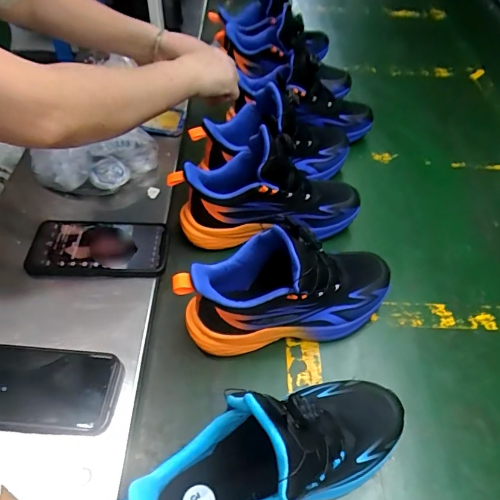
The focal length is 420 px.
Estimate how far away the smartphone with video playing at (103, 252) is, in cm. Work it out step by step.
Edge pixels: (29, 247), (166, 249)
Real span parallel to the image plane ≈ 16.8 cm
Span in pixels = √((166 - 29)² + (249 - 247)²) = 137 px
Distance = focal length · real span / span in pixels = 420 · 16.8 / 137 = 51.5 cm
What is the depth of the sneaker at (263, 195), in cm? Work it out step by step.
Edge pixels: (180, 214), (360, 196)
Real span parallel to the image plane ≈ 23.4 cm
Span in pixels = √((360 - 180)² + (214 - 196)²) = 181 px
Distance = focal length · real span / span in pixels = 420 · 23.4 / 181 = 54.3 cm
